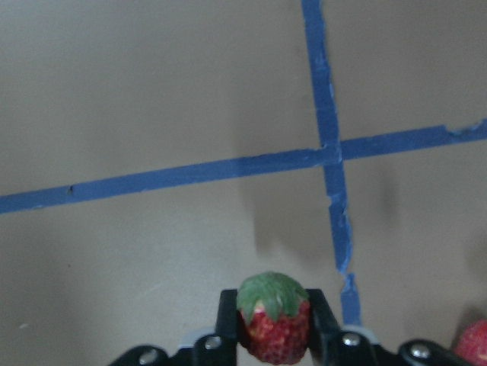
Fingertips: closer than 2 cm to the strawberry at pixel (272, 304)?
Nope
